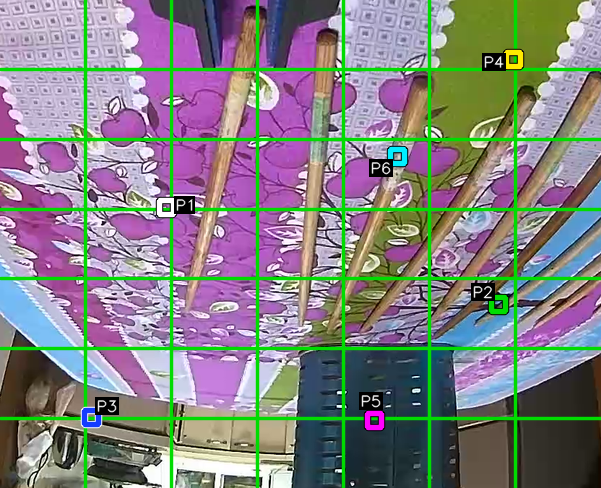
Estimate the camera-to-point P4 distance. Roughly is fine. about 5 inches
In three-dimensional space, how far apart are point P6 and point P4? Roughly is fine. about 2 inches
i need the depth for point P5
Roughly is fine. about 14 inches
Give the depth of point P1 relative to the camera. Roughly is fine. about 8 inches
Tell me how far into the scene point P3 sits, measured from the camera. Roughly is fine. about 60 inches
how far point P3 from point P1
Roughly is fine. about 66 inches
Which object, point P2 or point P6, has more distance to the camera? point P2
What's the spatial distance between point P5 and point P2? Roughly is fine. about 5 inches
